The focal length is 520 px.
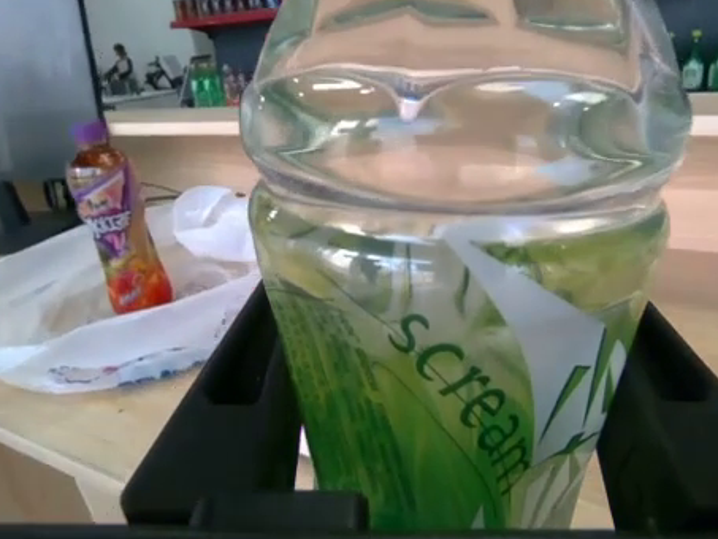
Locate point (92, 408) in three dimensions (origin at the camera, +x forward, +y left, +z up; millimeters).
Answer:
(473, 231, -121)

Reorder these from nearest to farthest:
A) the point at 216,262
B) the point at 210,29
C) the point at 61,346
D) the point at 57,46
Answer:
the point at 61,346 → the point at 216,262 → the point at 57,46 → the point at 210,29

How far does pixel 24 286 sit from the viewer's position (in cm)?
59.5

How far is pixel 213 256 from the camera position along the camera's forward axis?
0.564 m

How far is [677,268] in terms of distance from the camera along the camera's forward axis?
53.4cm

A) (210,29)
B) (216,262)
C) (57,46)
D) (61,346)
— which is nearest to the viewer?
(61,346)

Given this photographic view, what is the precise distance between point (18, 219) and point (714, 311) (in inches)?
42.69

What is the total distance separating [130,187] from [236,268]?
13.8cm

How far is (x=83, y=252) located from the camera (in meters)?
0.636

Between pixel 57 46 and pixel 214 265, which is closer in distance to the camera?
pixel 214 265

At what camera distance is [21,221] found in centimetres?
98.2

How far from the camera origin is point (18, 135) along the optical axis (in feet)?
2.893

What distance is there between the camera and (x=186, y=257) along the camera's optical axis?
0.648 meters

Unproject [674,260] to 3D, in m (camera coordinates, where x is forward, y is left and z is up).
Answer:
(0.545, -0.349, 0.010)

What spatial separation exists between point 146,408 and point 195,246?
17.9cm

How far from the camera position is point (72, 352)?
465 millimetres

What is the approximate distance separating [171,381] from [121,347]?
0.174 feet

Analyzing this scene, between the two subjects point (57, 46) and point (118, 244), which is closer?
point (118, 244)

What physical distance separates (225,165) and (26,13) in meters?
0.358

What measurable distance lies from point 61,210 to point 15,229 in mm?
85

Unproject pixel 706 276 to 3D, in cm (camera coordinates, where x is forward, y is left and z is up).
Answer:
(51.4, -36.4, -0.8)

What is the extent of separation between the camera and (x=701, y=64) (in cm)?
161.0

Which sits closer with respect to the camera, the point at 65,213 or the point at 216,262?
the point at 216,262
